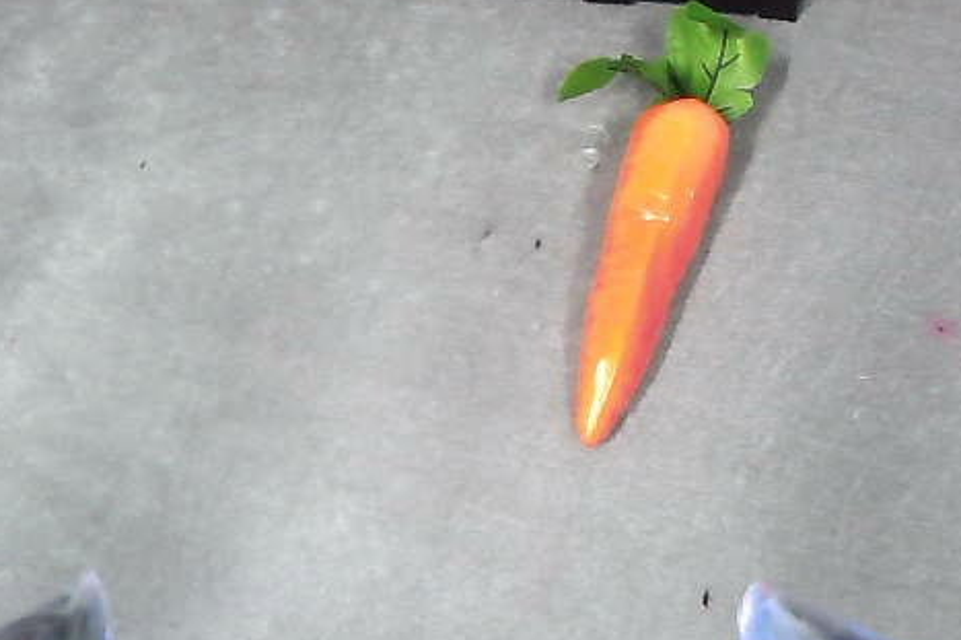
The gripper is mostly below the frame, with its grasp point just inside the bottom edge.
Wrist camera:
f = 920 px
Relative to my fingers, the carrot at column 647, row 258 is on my right.
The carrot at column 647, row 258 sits 348 mm from the camera.
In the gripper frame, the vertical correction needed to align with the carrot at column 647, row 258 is 7 mm up.
